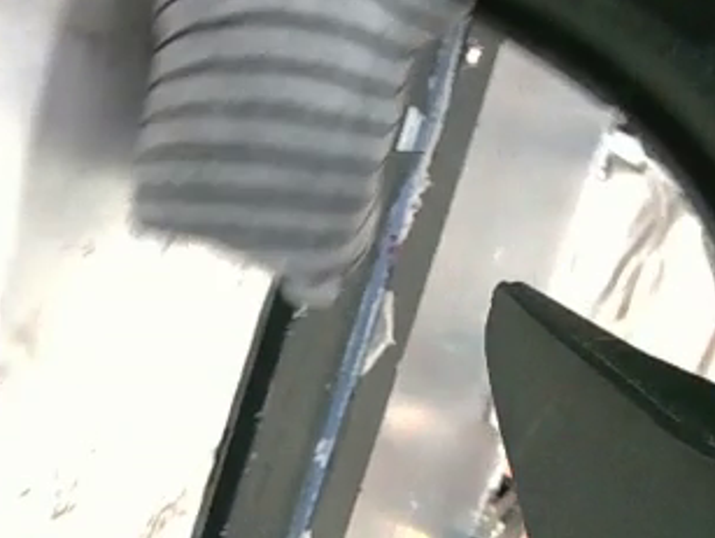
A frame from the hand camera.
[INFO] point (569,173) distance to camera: 65 centimeters
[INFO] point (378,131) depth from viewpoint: 15 centimeters
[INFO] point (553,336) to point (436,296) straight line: 31 centimeters
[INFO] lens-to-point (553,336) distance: 12 centimeters
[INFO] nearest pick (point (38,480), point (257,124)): Point (257,124)
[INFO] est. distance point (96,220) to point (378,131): 6 centimeters
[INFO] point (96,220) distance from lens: 17 centimeters
